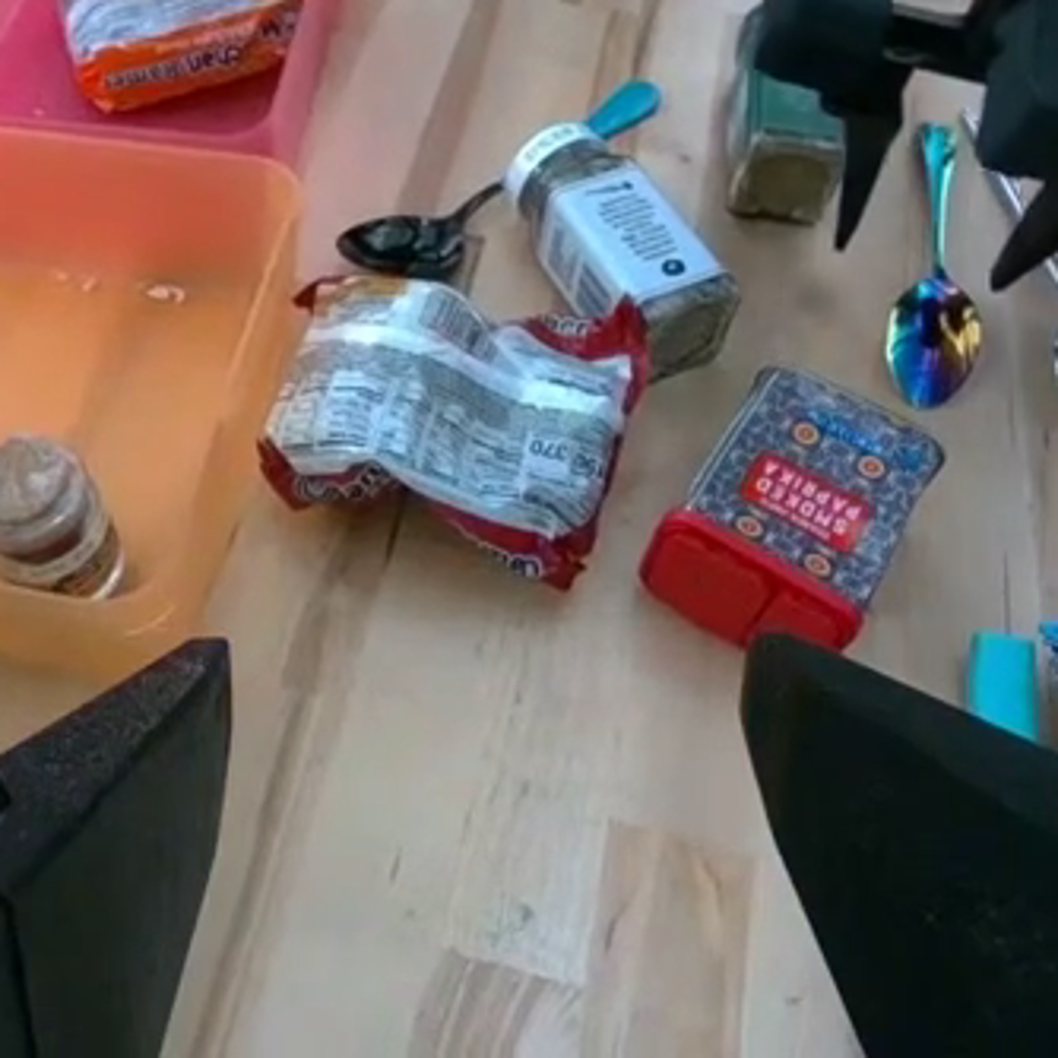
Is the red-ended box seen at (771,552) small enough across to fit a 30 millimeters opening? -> no
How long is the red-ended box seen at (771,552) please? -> 91 millimeters
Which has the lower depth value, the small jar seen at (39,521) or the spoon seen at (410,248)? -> the small jar
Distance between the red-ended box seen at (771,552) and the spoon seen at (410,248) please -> 198 millimeters
